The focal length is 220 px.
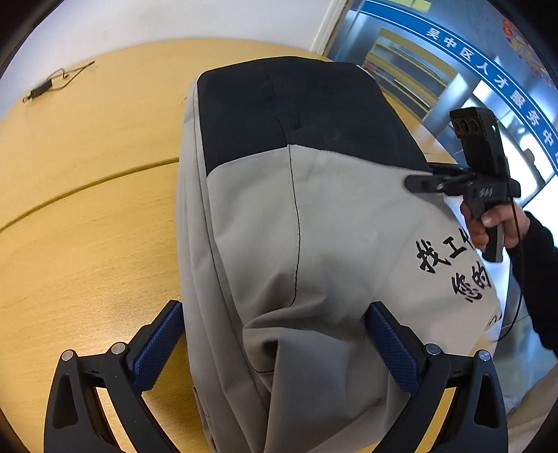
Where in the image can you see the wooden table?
(87, 209)

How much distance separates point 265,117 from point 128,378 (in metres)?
0.175

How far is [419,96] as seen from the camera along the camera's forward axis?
0.554 m

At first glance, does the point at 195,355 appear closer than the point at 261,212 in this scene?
Yes

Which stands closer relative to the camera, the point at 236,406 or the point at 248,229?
the point at 236,406

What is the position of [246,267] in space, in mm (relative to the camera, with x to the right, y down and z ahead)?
(-15, 14, 100)

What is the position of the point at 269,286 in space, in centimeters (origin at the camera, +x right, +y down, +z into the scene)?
(-0.4, 2.2, 9.5)

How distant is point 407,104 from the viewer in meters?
0.613

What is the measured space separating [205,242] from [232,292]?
0.095ft

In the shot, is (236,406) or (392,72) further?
(392,72)

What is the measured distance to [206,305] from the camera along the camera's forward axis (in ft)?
0.305

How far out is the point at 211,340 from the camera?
8.7 centimetres

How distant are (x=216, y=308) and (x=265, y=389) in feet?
0.147

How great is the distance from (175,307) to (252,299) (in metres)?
0.042

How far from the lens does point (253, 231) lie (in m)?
0.107

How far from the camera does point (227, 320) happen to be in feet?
0.301

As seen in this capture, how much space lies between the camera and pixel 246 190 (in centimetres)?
11.8

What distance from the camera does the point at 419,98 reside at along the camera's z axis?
56.2 centimetres
